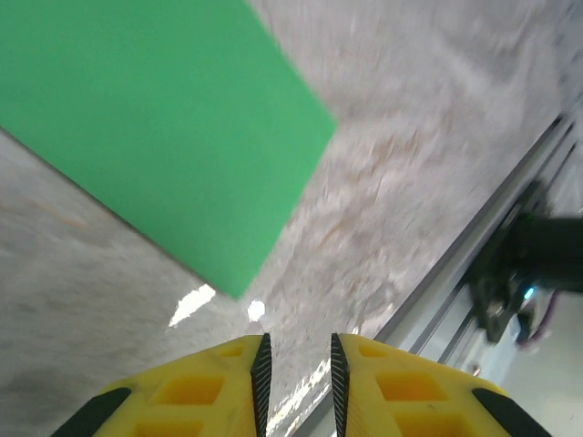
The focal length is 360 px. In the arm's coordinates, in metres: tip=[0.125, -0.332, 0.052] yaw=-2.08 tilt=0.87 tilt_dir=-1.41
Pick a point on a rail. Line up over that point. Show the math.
Rail: pixel (448, 263)
Spot straight below the gripper: (214, 323)
Gap right in the picture ~ 0.181 m
Gap up in the picture ~ 0.012 m
Picture right, in the arm's axes = (cos(yaw), sin(yaw)) = (cos(-2.08), sin(-2.08)) = (-0.487, -0.873)
Picture up, in the arm's axes = (-sin(yaw), cos(yaw)) = (0.873, -0.487)
Move = gap right * picture right + gap up * picture up = 0.181 * (-0.487, -0.873) + 0.012 * (0.873, -0.487) = (-0.078, -0.164) m
New position = tip + move = (0.125, -0.332) + (-0.078, -0.164) = (0.047, -0.496) m
Length of the move = sqrt((-0.078)**2 + (-0.164)**2) = 0.182 m
Lined up before moving (within 0.02 m)? 0.182 >= 0.02, so no
